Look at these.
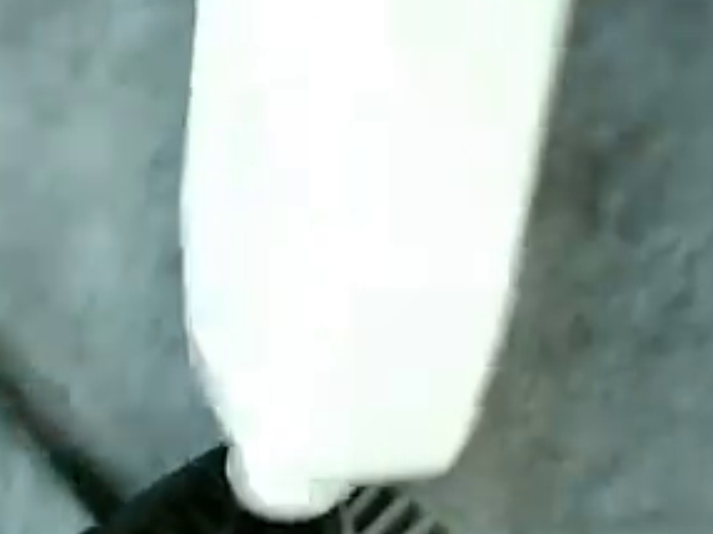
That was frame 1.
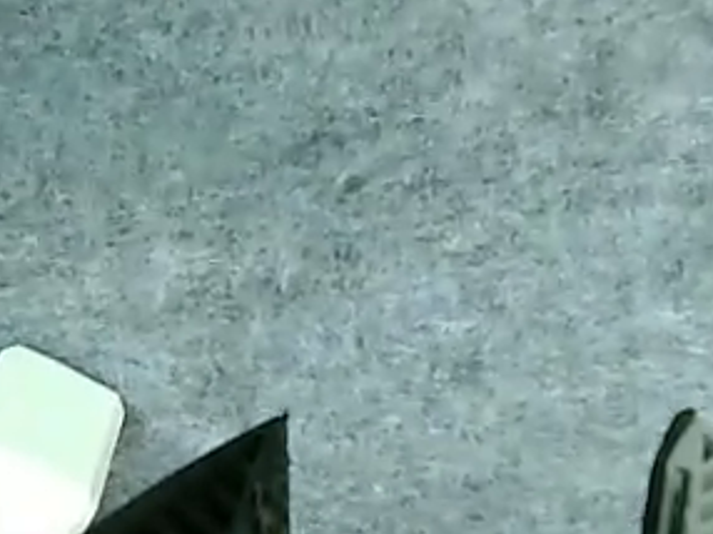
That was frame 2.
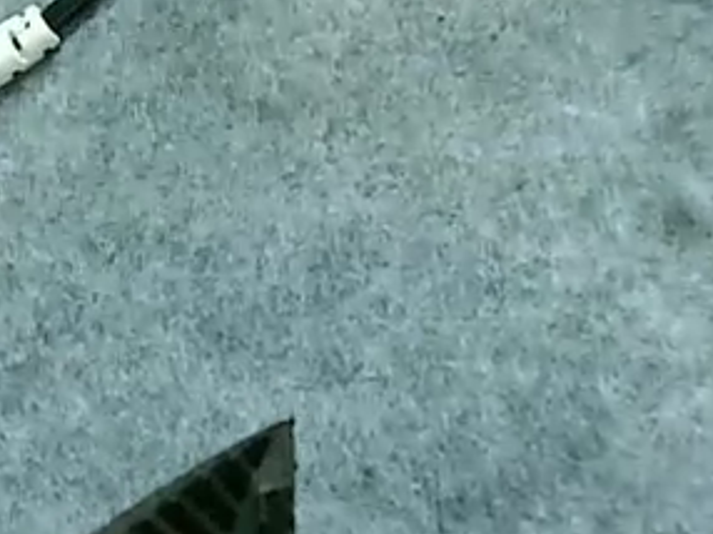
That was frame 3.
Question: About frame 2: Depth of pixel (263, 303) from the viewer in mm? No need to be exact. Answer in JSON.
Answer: {"answer_mm": 160}

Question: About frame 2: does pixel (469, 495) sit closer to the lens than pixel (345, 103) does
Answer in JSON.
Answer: {"answer": false}

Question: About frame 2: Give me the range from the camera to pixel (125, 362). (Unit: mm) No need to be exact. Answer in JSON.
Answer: {"answer_mm": 165}

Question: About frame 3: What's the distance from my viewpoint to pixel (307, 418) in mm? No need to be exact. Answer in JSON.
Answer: {"answer_mm": 172}

